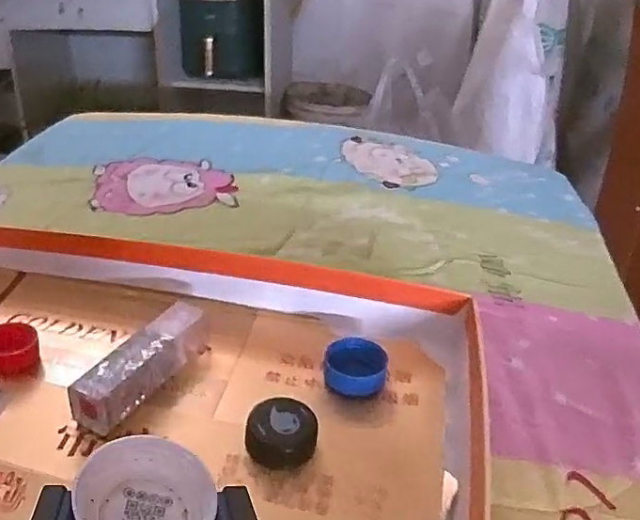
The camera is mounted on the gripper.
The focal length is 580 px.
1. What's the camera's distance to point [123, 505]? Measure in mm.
Point [123, 505] sits about 106 mm away.
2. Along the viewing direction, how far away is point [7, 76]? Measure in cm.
Approximately 170.6 cm.
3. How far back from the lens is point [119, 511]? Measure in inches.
4.1 in, roughly.
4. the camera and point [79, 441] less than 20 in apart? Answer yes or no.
Yes
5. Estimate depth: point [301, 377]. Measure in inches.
It's roughly 10.6 in from the lens.
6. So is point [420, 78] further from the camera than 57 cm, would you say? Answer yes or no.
Yes
